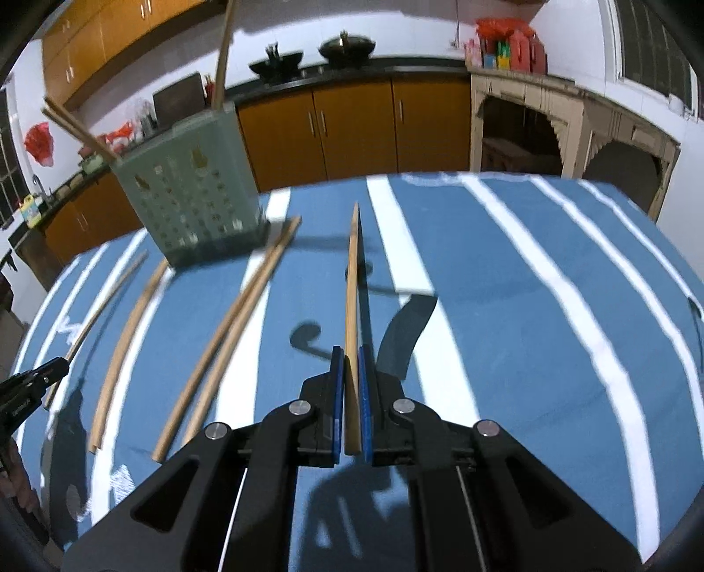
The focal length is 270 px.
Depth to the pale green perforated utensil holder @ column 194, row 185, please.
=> About 21 centimeters.
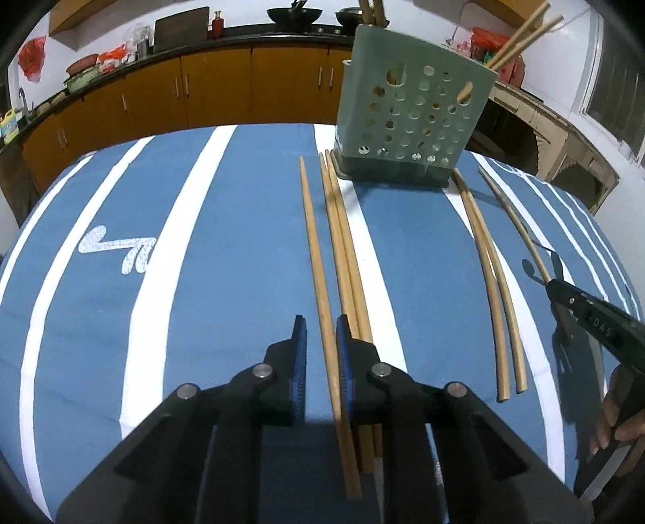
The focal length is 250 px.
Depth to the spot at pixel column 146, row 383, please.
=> About 10 centimeters.
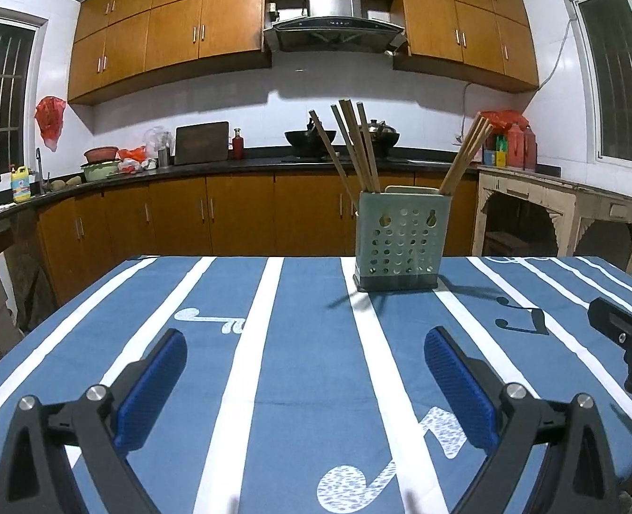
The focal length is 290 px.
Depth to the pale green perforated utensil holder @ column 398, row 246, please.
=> About 39 centimeters.
